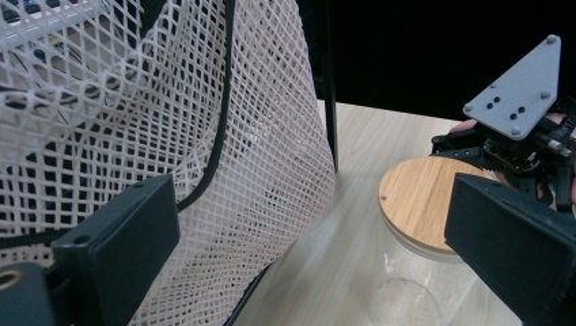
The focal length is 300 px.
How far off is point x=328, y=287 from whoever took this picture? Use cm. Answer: 30.0 cm from the camera.
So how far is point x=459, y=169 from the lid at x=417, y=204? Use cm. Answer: Roughly 4.0 cm.
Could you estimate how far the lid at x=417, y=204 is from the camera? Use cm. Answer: It's 16.3 cm away.
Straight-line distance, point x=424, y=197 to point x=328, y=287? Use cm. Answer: Approximately 17.6 cm.
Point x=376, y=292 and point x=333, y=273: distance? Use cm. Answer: Looks like 4.6 cm.
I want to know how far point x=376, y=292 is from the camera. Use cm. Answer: Roughly 29.0 cm.
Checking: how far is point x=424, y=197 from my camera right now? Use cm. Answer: Maybe 16.5 cm.
